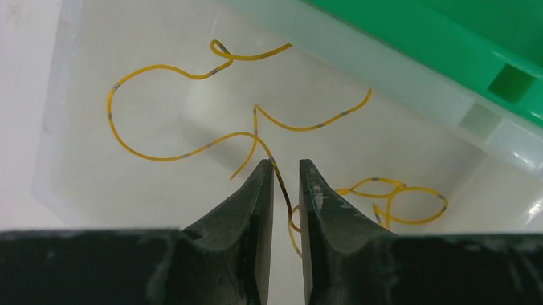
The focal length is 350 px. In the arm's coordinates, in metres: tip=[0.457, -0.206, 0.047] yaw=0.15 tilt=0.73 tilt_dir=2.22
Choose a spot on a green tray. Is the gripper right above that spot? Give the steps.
Green tray: pixel (494, 2)
Where the gripper would land: (310, 144)
Error right in the picture ≈ 0.075 m
Error up in the picture ≈ 0.066 m
Picture right, in the arm's axes = (cos(yaw), sin(yaw)) = (cos(0.15), sin(0.15)) = (0.989, 0.149)
Picture up, in the arm's axes = (-sin(yaw), cos(yaw)) = (-0.149, 0.989)
Move = error right * picture right + error up * picture up = 0.075 * (0.989, 0.149) + 0.066 * (-0.149, 0.989) = (0.064, 0.076) m
New position = tip + move = (0.457, -0.206) + (0.064, 0.076) = (0.521, -0.130) m
Distance to move = sqrt(0.064^2 + 0.076^2) = 0.099 m
Lined up (within 0.02 m)? 0.099 >= 0.02, so no
